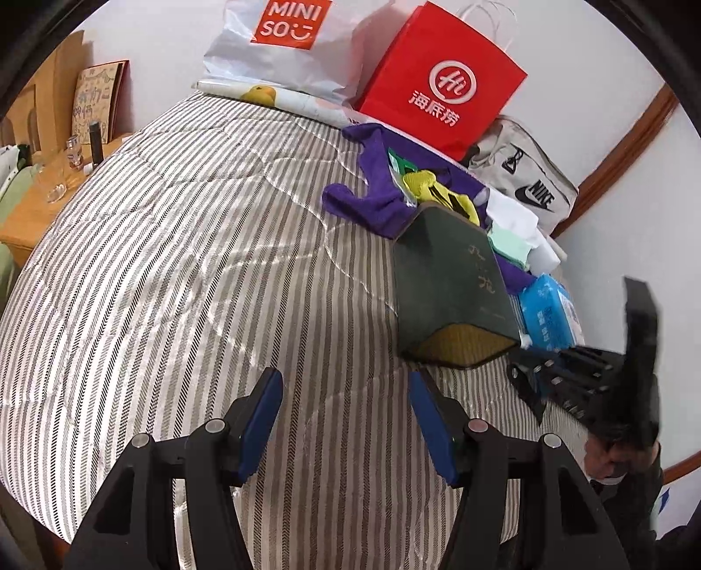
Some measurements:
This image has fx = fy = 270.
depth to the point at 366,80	13 in
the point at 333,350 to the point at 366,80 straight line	18 in
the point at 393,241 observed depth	10 in
